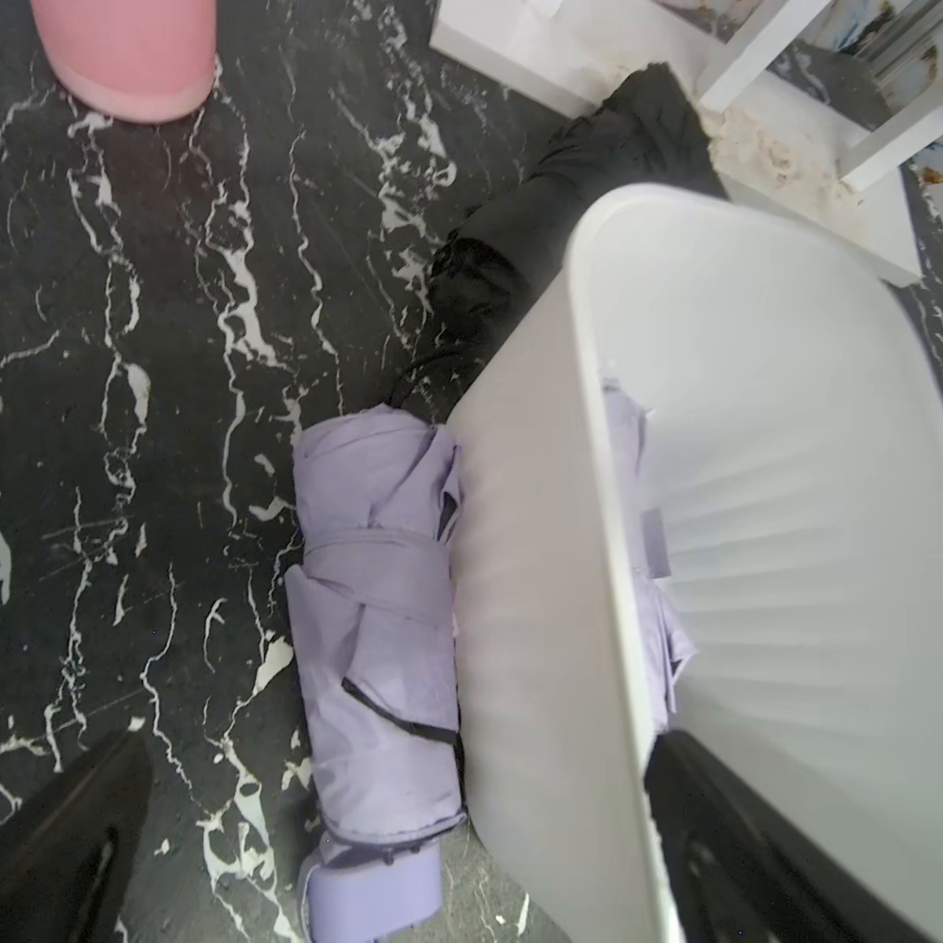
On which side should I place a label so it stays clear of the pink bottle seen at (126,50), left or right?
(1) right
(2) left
1
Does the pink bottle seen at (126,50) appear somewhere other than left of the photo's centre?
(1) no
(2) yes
1
